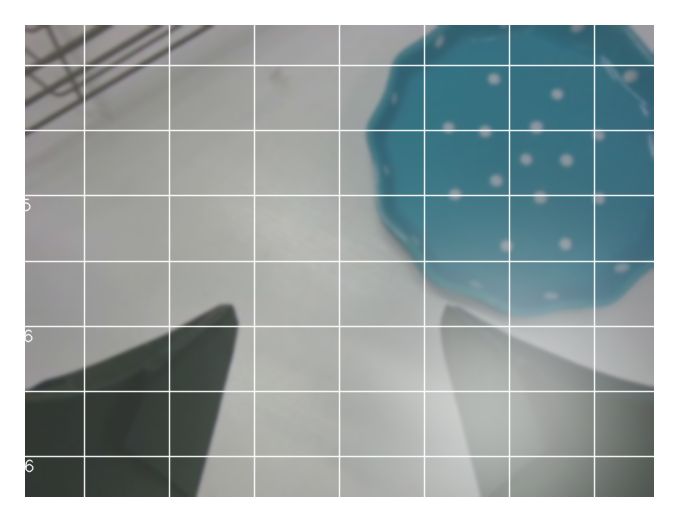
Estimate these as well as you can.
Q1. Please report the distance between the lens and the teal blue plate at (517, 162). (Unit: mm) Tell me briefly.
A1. 241 mm, roughly.

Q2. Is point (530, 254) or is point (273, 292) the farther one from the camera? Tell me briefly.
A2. I think point (273, 292).

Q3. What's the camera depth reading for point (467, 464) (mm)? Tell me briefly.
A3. Close to 251 mm.

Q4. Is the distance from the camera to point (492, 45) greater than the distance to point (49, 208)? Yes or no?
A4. no

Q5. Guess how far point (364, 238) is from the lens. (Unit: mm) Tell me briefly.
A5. It's about 271 mm away.

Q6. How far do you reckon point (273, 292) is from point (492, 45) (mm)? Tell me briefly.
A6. Somewhere around 218 mm.

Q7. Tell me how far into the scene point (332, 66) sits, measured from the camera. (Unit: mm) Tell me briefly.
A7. I'd estimate 286 mm.

